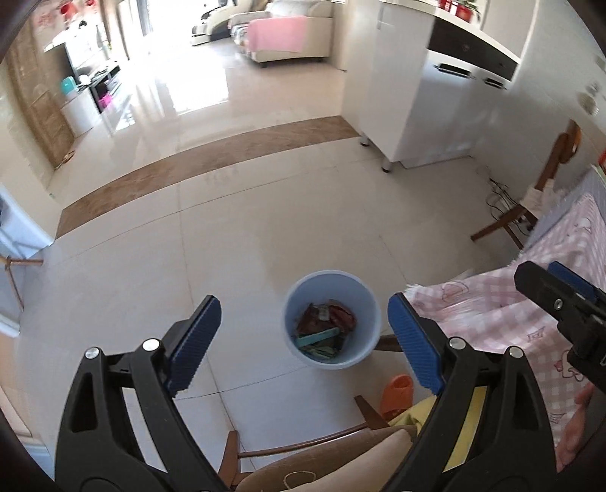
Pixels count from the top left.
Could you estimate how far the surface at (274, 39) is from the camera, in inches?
65.5 in

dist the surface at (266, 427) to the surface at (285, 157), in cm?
119.3 cm

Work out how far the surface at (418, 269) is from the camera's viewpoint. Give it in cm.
87.0 cm

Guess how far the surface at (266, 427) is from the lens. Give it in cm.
55.1 cm

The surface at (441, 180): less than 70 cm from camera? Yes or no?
no

